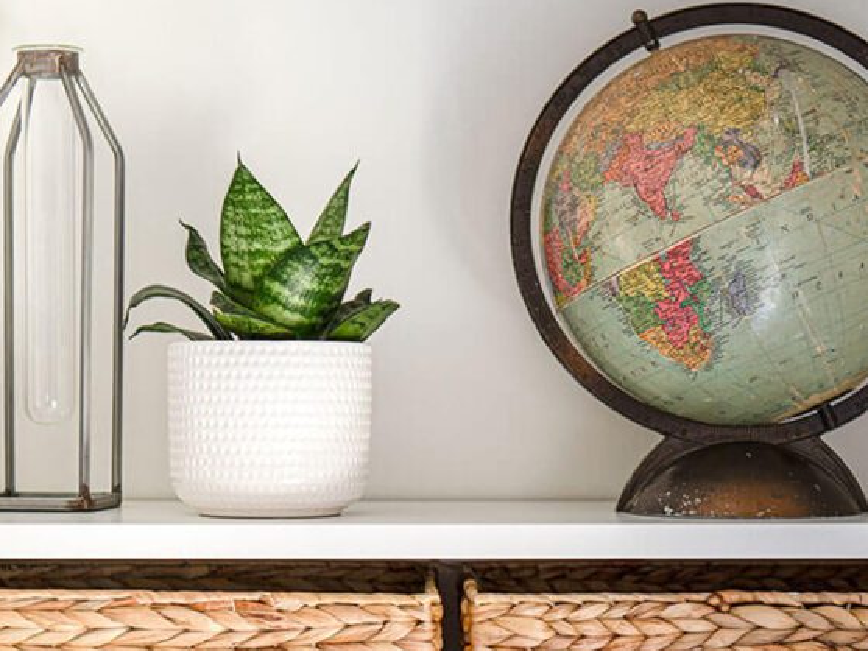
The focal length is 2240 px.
Operator: Depth-wise, which is further back, the spot at pixel (458, 92) or the vintage globe at (737, 228)?
Robot: The spot at pixel (458, 92), it's more distant.
Operator: Depth-wise, which is further back, the spot at pixel (251, 97) or the snake plant at (273, 273)?
Robot: The spot at pixel (251, 97), it's more distant.
Operator: Depth-wise, which is further back, the spot at pixel (164, 178) or the white ceramic planter at (268, 425)?
Robot: The spot at pixel (164, 178), it's more distant.
Operator: How far into the scene is the metal meridian ring at (798, 28), counting from the camera, in m?
Robot: I'd say 1.48 m.
